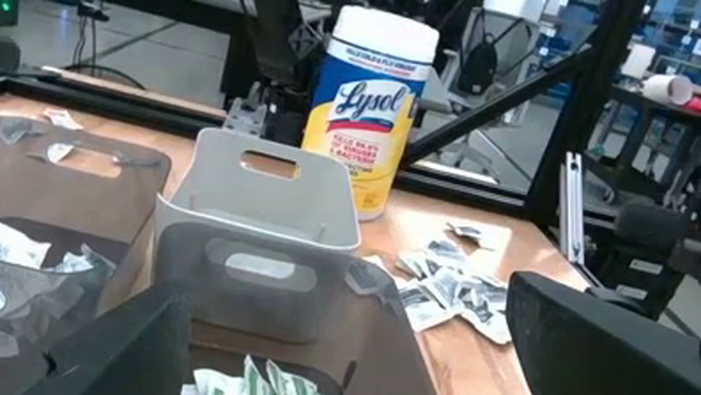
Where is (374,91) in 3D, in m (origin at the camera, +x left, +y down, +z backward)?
(-0.022, -0.106, -0.574)

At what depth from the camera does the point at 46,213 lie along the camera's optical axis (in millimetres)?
426

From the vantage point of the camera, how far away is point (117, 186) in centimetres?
42.8

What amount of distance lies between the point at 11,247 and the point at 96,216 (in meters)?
0.105

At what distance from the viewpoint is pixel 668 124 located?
146.64 inches

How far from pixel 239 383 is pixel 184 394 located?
2.9 cm

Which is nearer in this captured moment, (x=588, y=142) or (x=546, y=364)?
(x=546, y=364)

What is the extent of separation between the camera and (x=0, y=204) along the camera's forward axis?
0.415 m

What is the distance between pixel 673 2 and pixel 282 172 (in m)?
5.038

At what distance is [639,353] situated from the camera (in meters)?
0.076

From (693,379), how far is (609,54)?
0.762 metres

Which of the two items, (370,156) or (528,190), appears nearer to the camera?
(370,156)

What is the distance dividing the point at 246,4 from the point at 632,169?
11.437 feet

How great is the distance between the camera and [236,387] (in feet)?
0.971

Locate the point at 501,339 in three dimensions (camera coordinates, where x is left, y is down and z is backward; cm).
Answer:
(-11.9, 11.3, -47.3)

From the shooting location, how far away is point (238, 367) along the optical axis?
0.345m

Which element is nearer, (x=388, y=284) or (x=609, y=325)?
(x=609, y=325)

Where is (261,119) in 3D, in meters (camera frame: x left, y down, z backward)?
(0.120, -0.103, -0.752)

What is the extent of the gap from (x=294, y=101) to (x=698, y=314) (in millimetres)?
2779

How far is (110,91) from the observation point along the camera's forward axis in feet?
2.482

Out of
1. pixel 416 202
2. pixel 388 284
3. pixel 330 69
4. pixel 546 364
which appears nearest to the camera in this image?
pixel 546 364

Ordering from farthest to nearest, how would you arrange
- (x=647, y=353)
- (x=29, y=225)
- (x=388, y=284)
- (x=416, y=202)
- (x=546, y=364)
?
(x=416, y=202) → (x=29, y=225) → (x=388, y=284) → (x=546, y=364) → (x=647, y=353)

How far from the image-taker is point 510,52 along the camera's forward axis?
147.81 inches
